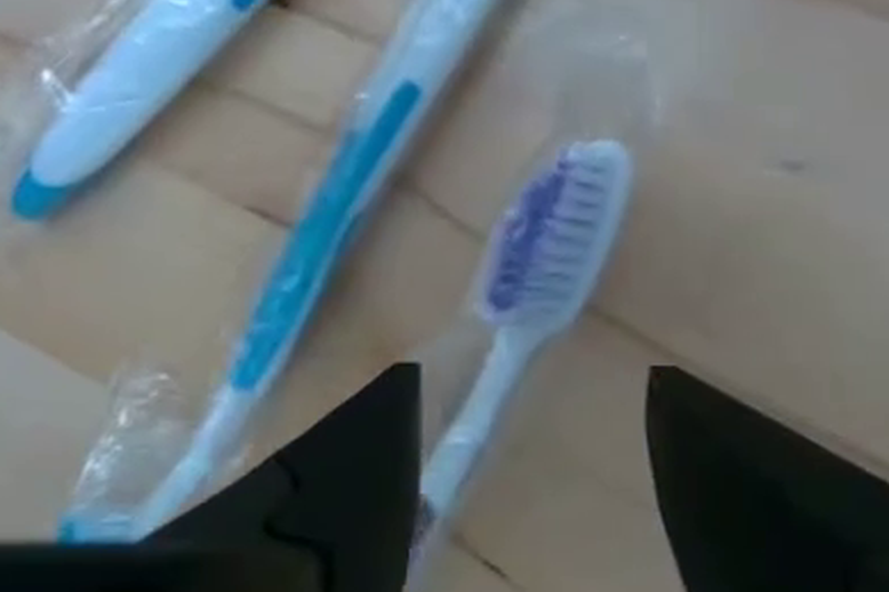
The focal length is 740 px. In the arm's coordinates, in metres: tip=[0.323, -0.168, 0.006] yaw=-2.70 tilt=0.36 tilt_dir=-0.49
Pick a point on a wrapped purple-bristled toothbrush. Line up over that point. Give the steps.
Wrapped purple-bristled toothbrush: pixel (519, 312)
Where the gripper would land: (548, 373)
Error right in the picture ~ -0.004 m
Error up in the picture ~ 0.011 m
Picture right, in the arm's axes = (cos(yaw), sin(yaw)) = (cos(-2.70), sin(-2.70)) = (-0.904, -0.427)
Picture up, in the arm's axes = (-sin(yaw), cos(yaw)) = (0.427, -0.904)
Move = error right * picture right + error up * picture up = -0.004 * (-0.904, -0.427) + 0.011 * (0.427, -0.904) = (0.008, -0.008) m
Target = tip + move = (0.323, -0.168) + (0.008, -0.008) = (0.331, -0.176) m
Distance to move = sqrt(0.008**2 + (-0.008)**2) = 0.011 m
Already lined up (within 0.02 m)? 0.011 < 0.02, so yes
